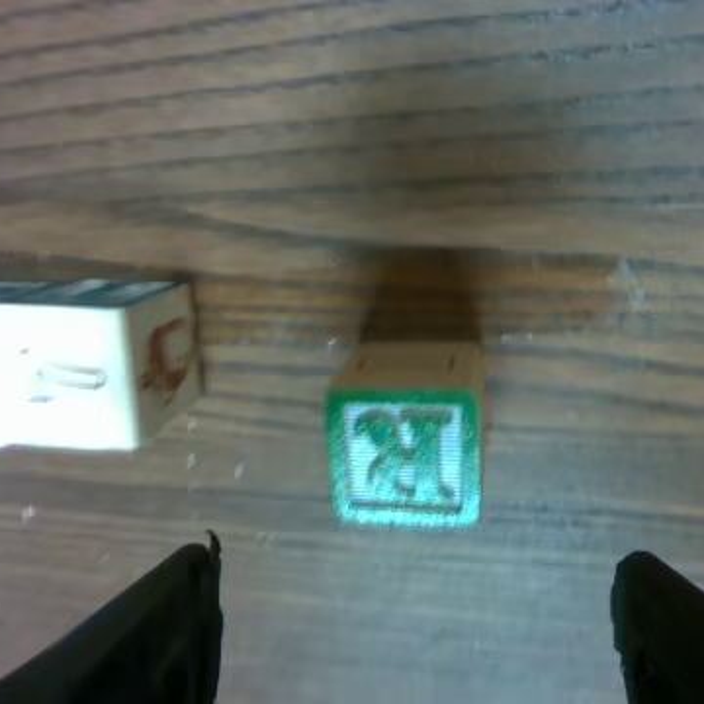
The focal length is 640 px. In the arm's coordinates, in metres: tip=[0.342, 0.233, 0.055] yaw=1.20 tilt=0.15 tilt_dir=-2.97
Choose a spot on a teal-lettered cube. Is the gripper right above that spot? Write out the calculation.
Teal-lettered cube: pixel (405, 392)
Spot straight below the gripper: (443, 484)
Gap right in the image ≈ -0.007 m
Gap up in the image ≈ 0.019 m
Image right, in the arm's axes = (cos(yaw), sin(yaw)) = (cos(1.20), sin(1.20)) = (0.362, 0.932)
Image up, in the arm's axes = (-sin(yaw), cos(yaw)) = (-0.932, 0.362)
Move = gap right · image right + gap up · image up = -0.007 · (0.362, 0.932) + 0.019 · (-0.932, 0.362) = (-0.020, 0.000) m
Goal = tip + move = (0.342, 0.233) + (-0.020, 0.000) = (0.322, 0.233) m
Length of the move = √((-0.020)² + 0.000²) = 0.02000 m
Lined up (within 0.02 m)? 0.02000 ≥ 0.02, so no
